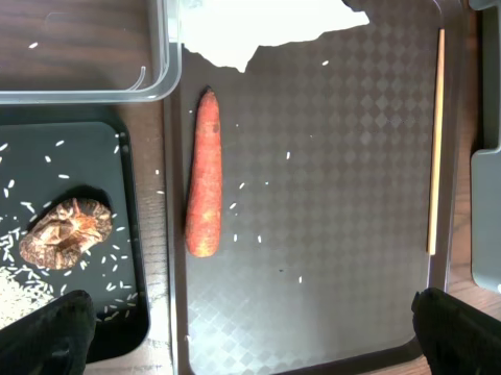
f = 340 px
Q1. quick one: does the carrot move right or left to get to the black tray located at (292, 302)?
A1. right

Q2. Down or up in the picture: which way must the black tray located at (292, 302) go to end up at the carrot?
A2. up

